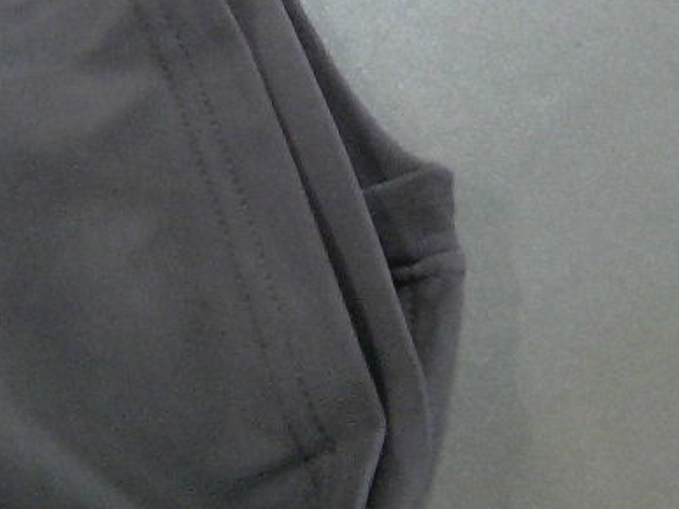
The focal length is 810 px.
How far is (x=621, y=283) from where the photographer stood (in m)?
0.176

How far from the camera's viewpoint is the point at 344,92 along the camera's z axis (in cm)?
18.6

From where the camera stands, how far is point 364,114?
18.4 centimetres

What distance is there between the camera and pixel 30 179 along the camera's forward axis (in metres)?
0.179

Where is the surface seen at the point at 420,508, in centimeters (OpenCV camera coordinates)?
(1.6, 4.9, 16.4)

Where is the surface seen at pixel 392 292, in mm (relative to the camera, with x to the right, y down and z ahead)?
(11, 8, 169)

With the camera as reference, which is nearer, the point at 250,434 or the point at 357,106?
the point at 250,434

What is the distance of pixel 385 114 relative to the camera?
18.7cm

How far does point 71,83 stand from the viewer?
18.5 cm

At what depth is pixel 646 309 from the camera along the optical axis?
17.5 cm

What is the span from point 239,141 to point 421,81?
0.149ft

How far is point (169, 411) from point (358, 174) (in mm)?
65

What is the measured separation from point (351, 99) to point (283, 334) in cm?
5.7

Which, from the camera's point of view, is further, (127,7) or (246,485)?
(127,7)

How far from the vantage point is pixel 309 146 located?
0.178 m

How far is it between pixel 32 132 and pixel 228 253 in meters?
0.056

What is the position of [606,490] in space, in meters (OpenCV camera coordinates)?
(0.052, 0.046, 0.166)

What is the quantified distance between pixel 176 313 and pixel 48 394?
0.031m

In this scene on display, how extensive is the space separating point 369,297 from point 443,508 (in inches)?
1.70

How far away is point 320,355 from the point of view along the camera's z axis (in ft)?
0.542

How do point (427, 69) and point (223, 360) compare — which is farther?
point (427, 69)
